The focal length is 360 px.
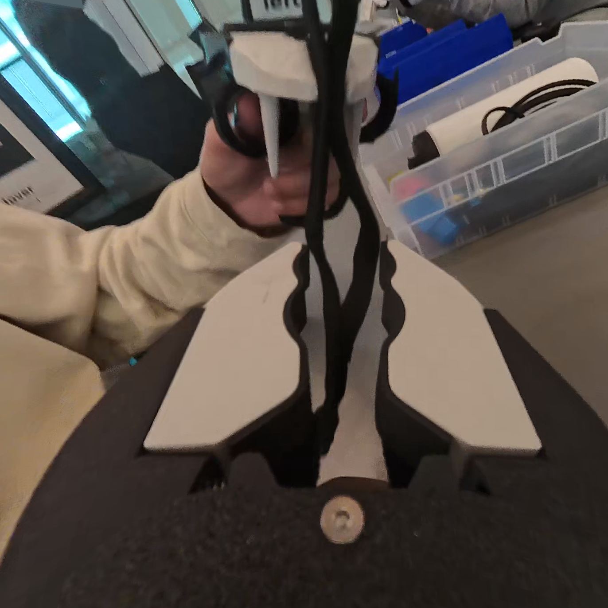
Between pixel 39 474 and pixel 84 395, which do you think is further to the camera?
pixel 84 395

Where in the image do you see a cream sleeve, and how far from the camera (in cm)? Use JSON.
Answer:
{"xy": [106, 261], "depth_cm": 42.2}

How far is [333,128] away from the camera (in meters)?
0.118

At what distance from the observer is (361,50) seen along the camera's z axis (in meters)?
0.130

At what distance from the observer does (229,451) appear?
0.067 m

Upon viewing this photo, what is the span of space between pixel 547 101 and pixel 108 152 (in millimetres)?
4985

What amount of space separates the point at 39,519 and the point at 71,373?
0.395 m

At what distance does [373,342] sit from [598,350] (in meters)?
0.161

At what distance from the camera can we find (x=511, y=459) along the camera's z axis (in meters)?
0.059

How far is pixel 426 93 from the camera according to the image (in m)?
0.413

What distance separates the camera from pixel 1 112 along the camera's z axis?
0.561m

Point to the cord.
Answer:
[319,123]

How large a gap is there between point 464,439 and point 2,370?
420mm

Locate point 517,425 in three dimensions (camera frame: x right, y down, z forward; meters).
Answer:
(0.040, 0.022, 0.063)

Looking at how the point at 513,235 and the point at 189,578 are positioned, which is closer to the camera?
the point at 189,578

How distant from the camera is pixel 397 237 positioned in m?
0.325

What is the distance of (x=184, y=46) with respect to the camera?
4430mm

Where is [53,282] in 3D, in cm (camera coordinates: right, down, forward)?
(-25.5, -2.7, 41.1)
